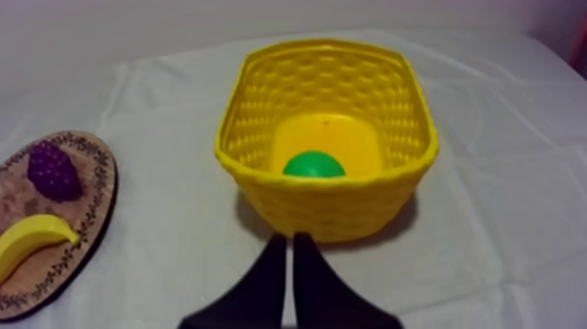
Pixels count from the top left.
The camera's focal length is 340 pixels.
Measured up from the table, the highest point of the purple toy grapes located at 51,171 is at 5.0 cm.
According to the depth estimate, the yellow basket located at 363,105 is 42.0 cm from the camera.
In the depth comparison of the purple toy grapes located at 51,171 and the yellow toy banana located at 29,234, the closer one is the yellow toy banana.
